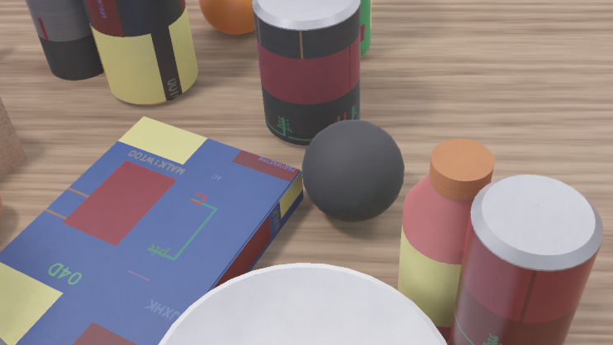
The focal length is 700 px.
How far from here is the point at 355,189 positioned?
428 mm

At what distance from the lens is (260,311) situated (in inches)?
15.70

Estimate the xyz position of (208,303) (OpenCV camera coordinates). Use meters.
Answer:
(-0.054, 0.072, 0.385)

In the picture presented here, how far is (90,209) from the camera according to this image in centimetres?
45.4

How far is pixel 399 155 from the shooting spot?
17.58 inches

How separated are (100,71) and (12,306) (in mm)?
264

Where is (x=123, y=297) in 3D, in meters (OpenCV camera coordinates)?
(-0.105, 0.072, 0.403)

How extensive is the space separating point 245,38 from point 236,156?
0.622 ft

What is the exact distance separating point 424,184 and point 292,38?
15.3cm

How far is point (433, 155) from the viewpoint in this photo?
34.4 centimetres

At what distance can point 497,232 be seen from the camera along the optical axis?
28.6 cm

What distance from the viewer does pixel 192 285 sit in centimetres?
40.7

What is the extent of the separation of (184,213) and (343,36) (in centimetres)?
15.6

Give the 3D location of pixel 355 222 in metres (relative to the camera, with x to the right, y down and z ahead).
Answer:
(0.033, 0.033, 0.472)

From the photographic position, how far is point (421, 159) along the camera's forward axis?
51.3 centimetres

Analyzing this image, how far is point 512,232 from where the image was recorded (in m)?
0.29
